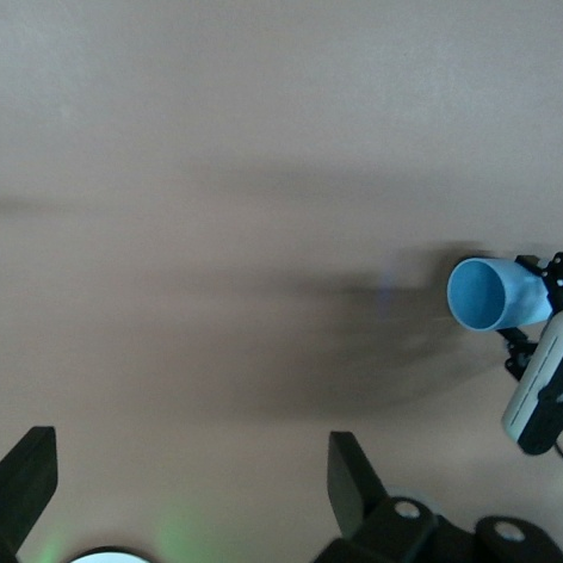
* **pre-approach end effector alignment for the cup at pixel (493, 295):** 0.295 metres to the right / 0.020 metres up
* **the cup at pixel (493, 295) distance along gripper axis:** 0.322 metres
